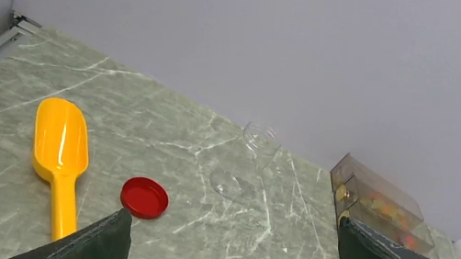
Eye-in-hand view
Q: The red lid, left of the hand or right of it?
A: left
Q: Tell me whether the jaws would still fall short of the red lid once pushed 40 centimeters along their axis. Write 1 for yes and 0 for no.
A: 0
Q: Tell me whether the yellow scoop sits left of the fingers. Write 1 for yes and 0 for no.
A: 1
